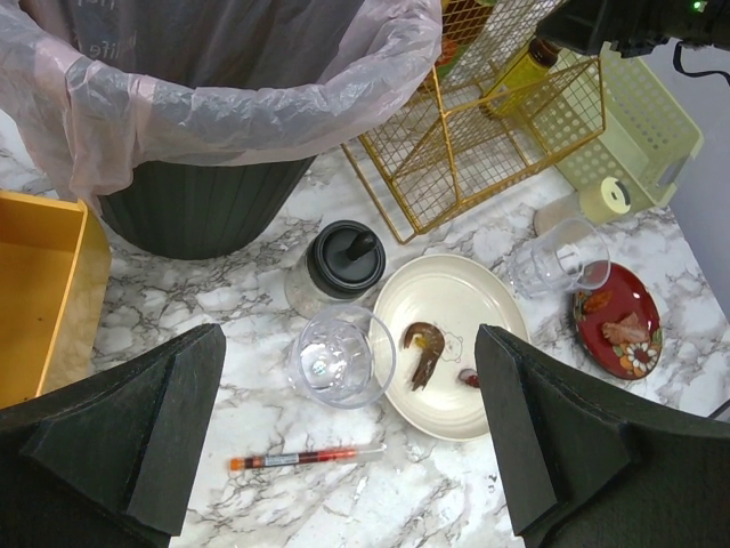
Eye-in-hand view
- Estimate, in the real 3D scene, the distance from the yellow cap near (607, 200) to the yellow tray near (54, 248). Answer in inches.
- 20.9 inches
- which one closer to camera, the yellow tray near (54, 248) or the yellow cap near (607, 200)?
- The yellow tray
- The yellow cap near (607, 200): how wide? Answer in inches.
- 2.1 inches
